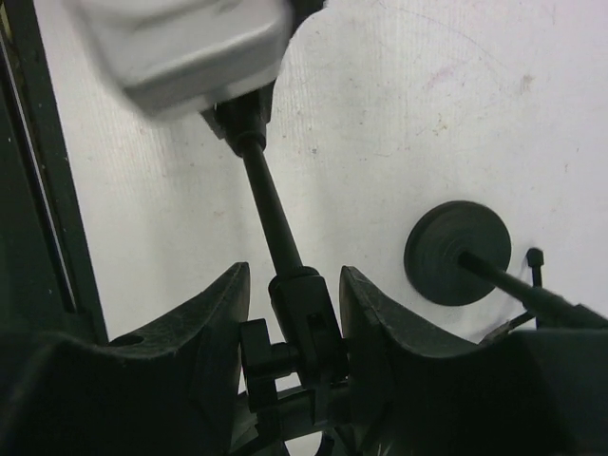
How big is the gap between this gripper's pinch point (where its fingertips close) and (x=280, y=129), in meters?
0.229

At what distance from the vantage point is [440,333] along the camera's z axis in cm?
8.2

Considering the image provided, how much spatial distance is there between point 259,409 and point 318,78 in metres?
0.299

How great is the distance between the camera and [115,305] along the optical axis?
0.367 meters

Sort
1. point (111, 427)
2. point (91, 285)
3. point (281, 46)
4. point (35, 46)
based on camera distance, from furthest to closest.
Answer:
point (91, 285)
point (35, 46)
point (281, 46)
point (111, 427)

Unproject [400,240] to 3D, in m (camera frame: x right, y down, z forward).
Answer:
(0.103, 0.015, 0.390)

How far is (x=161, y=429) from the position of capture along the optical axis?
59 mm

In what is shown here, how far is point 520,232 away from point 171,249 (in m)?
0.368

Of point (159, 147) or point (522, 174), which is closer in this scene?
point (159, 147)

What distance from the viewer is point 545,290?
28.3 cm

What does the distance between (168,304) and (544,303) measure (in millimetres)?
328

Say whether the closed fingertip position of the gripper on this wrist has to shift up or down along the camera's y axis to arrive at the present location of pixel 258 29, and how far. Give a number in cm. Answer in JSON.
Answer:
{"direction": "up", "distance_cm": 6.1}

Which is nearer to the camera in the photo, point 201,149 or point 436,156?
point 201,149

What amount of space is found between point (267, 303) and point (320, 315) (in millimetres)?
265

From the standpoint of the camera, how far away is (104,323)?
1.226ft

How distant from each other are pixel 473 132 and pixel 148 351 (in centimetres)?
38.7

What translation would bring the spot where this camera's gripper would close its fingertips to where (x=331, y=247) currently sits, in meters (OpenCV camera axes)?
(0.032, 0.002, 0.233)

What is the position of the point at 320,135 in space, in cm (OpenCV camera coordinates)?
(1.8, -8.7, 35.5)

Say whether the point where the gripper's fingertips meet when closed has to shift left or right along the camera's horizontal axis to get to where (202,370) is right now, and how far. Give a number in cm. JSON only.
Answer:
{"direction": "left", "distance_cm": 1.7}

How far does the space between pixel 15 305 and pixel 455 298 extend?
1.437 feet

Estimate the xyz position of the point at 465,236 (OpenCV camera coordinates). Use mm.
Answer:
(166, 9, 379)

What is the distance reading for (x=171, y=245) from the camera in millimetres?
361

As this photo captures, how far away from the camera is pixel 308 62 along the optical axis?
339 mm

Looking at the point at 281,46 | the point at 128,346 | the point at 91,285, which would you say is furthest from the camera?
the point at 91,285

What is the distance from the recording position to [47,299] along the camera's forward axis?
14.03 inches

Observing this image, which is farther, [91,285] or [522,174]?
[522,174]

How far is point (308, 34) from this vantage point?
1.097 feet
